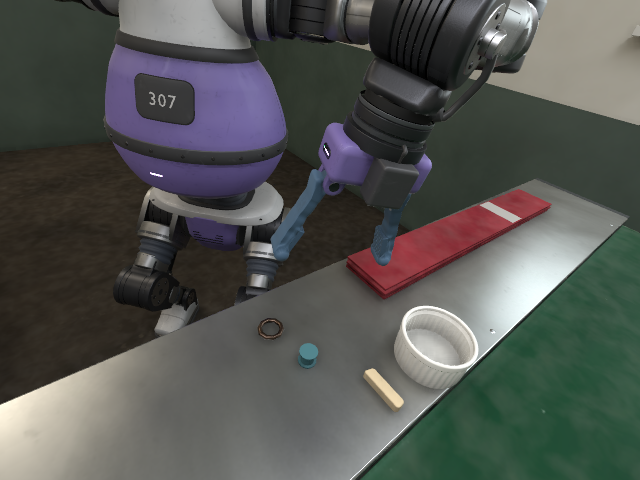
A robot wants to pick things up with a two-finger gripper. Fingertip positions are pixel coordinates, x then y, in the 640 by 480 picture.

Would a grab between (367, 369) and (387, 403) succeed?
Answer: No

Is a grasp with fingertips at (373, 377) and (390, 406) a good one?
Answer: No

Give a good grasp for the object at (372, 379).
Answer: [[371, 400], [392, 383]]

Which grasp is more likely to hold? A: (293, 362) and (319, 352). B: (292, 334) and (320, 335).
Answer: A

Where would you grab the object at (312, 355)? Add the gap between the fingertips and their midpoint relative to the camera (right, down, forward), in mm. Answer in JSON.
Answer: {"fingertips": [[289, 355], [324, 363]], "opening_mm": 42, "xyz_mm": [-15, 139, 389]}

